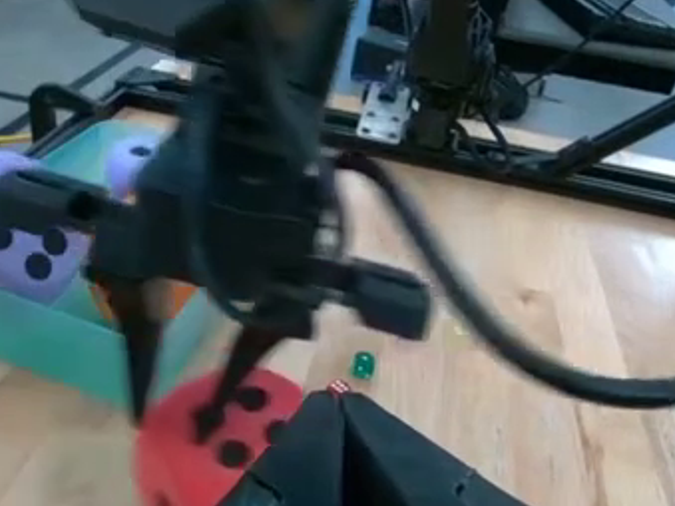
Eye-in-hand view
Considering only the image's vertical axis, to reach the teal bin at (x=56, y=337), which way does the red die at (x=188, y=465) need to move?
up
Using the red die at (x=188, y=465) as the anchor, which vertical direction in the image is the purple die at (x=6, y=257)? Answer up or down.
up
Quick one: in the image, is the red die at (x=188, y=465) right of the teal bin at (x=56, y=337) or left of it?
right
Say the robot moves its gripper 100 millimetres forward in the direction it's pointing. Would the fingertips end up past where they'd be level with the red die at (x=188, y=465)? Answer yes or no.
No.
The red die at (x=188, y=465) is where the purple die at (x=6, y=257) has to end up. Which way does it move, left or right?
right
